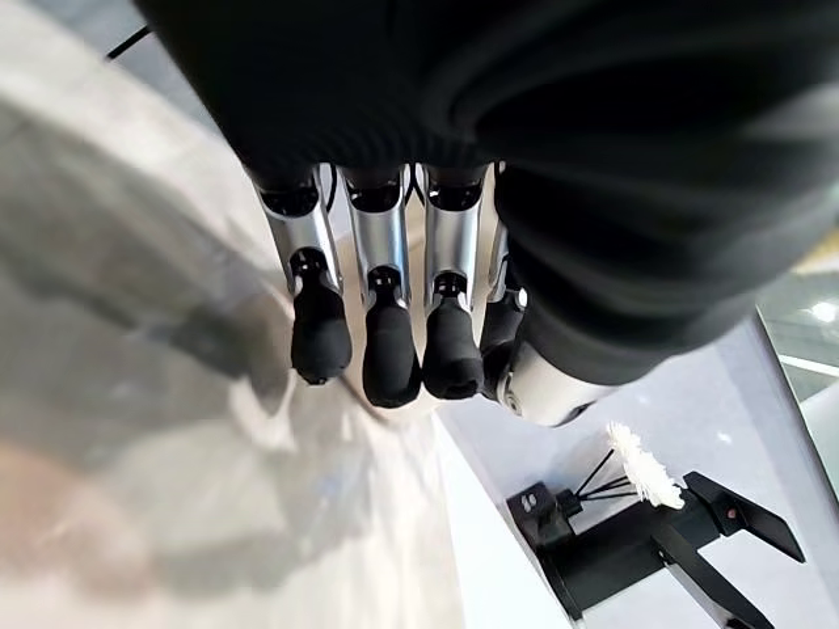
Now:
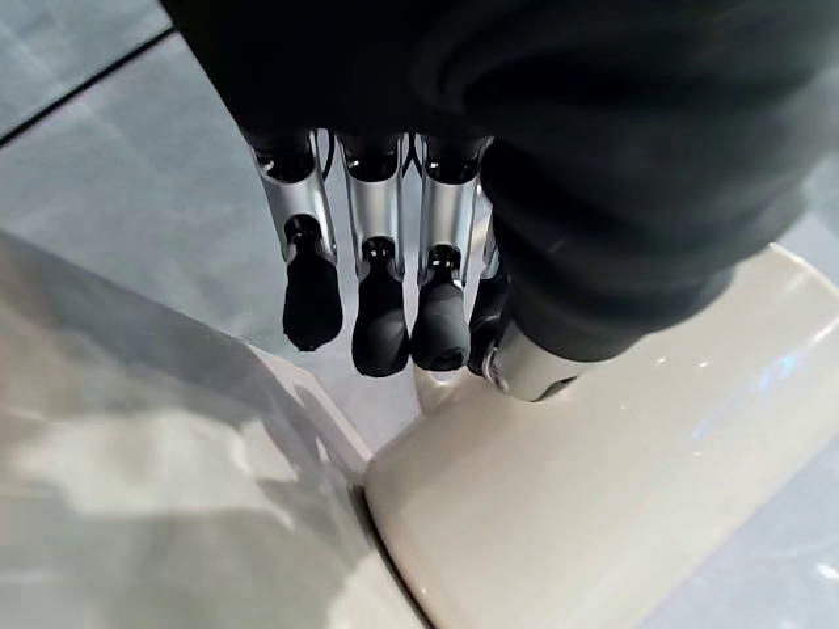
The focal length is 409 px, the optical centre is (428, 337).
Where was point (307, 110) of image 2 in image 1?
on the gripper
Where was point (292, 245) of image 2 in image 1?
moved
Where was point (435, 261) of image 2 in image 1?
moved
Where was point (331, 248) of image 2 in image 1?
moved
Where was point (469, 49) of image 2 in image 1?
on the gripper
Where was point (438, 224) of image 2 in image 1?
moved
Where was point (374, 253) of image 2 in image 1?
moved
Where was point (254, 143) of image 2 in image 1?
on the gripper
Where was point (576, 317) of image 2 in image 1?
on the gripper
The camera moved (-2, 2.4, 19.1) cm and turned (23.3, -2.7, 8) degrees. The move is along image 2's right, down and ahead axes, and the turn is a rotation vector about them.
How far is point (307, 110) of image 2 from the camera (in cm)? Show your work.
In image 1: it moves with the camera, so can't triangulate
Depth by eye ≈ 7.0 cm
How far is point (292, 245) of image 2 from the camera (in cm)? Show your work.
In image 1: it moved, so can't triangulate
Depth by eye ≈ 12.5 cm
